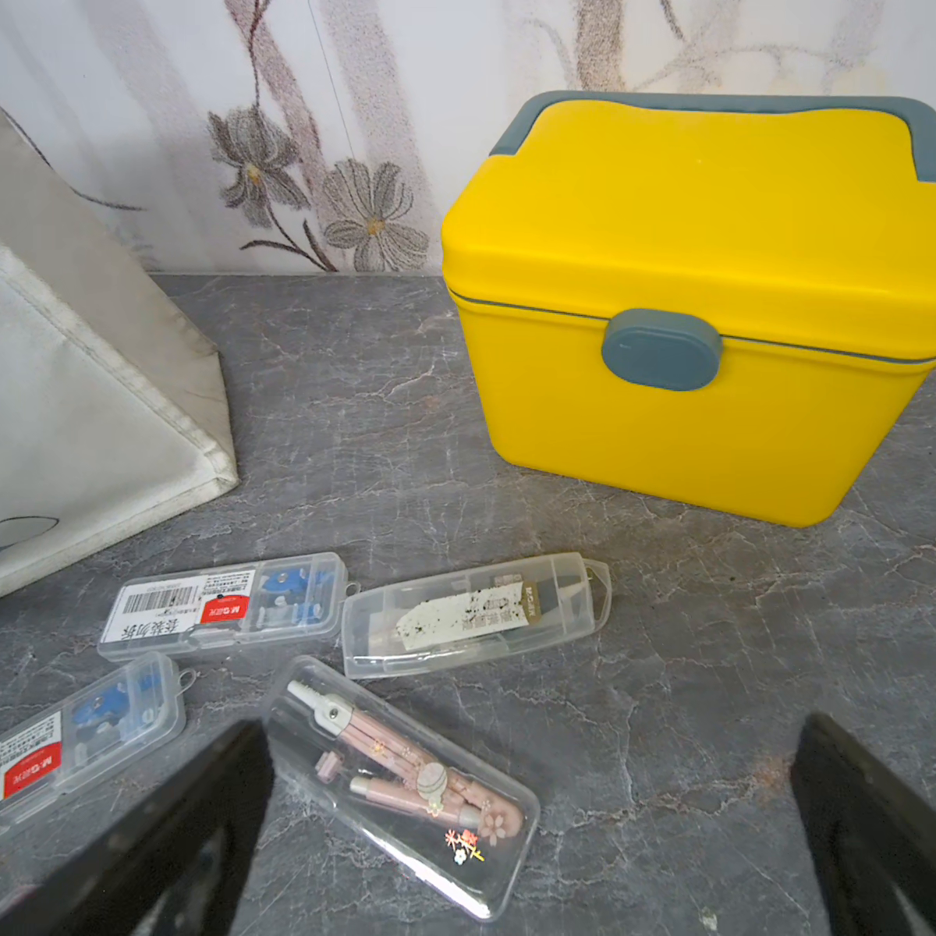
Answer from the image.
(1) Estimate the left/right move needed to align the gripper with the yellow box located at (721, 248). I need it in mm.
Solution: I'd say 76 mm right.
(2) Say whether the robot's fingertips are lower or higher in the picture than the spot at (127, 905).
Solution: The robot's fingertips are higher in the picture.
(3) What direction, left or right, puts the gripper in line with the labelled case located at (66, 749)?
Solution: Left, judging by the image.
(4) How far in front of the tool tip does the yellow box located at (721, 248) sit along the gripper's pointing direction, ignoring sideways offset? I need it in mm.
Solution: About 154 mm, forward only.
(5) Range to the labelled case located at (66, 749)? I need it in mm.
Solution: Around 248 mm.
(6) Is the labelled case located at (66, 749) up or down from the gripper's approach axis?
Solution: Move down.
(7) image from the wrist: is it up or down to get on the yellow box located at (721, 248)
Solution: Up, in the image.
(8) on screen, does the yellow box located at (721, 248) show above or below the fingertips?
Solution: The yellow box located at (721, 248) appears above the fingertips in the frame.
